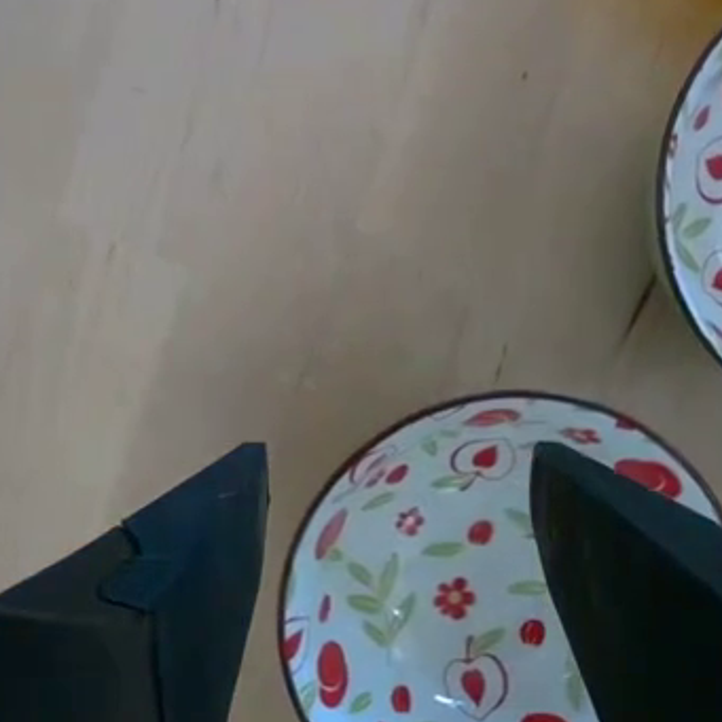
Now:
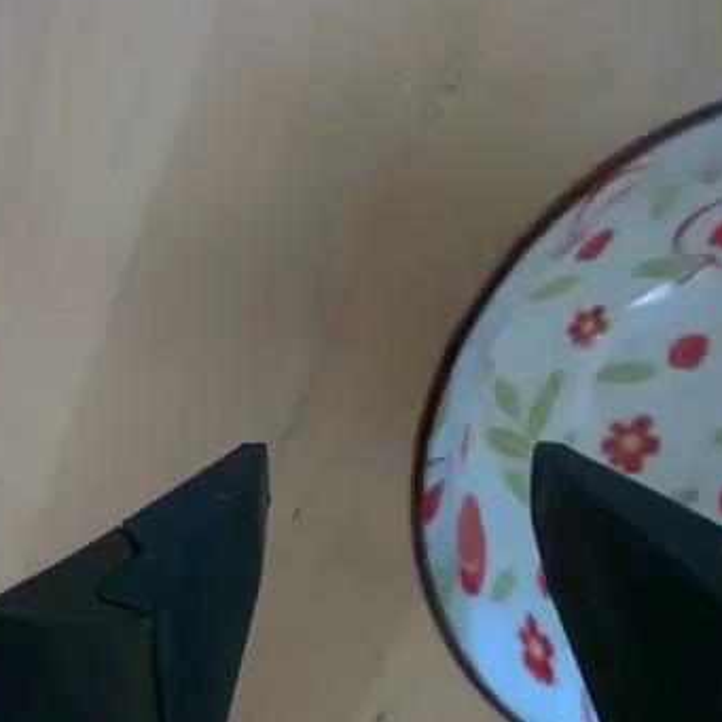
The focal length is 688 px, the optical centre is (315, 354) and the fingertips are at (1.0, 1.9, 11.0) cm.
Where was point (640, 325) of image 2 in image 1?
[444, 517]
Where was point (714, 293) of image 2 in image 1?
[486, 493]
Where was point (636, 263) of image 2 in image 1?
[430, 480]
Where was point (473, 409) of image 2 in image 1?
[330, 583]
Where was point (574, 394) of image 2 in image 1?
[409, 567]
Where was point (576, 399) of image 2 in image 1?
[411, 570]
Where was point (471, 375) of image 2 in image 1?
[317, 562]
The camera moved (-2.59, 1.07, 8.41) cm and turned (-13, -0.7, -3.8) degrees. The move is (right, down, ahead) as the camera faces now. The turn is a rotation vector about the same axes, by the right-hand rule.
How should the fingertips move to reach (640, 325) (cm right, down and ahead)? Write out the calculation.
In image 1: (444, 517)
Lens distortion: small
With the camera's turn undone = (444, 517) rotated by (13, 0.7, 3.8) degrees = (443, 366)
Disparity in x = 443 - 640 = -197 px
Pixels from centre = 443 - 315 = 128 px
Depth = (focal length * move right - pixels from centre * move ahead) / disparity = (688 * (-2.59) - 128 * 8.41) / (-197) = (-1781.92 - 1076.48) / (-197) = -2858.4 / (-197) = 14.5 cm
Right of the camera = (x - centre x) * depth / focal length = (640 - 315) * 14.5 / 688 = 6.8 cm
Down from the camera = (y - centre y) * depth / focal length = (325 - 354) * 14.5 / 688 = -0.6 cm
From the fingertips = (right, down, depth) - fingertips = (6.8, -0.6, 14.5) - (1.0, 1.9, 11.0) = (5.8, -2.5, 3.5) cm
Between the fingers? no
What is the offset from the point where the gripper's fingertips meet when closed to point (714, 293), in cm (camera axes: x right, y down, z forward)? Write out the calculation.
In image 1: (486, 493)
Lens distortion: small
With the camera's turn undone = (486, 493) rotated by (13, 0.7, 3.8) degrees = (487, 346)
Disparity in x = 487 - 714 = -227 px
Pixels from centre = 487 - 315 = 172 px
Depth = (focal length * move right - pixels from centre * move ahead) / disparity = (688 * (-2.59) - 172 * 8.41) / (-227) = (-1781.92 - 1446.52) / (-227) = -3228.44 / (-227) = 14.2 cm
Right of the camera = (x - centre x) * depth / focal length = (714 - 315) * 14.2 / 688 = 8.2 cm
Down from the camera = (y - centre y) * depth / focal length = (293 - 354) * 14.2 / 688 = -1.3 cm
From the fingertips = (right, down, depth) - fingertips = (8.2, -1.3, 14.2) - (1.0, 1.9, 11.0) = (7.2, -3.2, 3.2) cm
Between the fingers? no
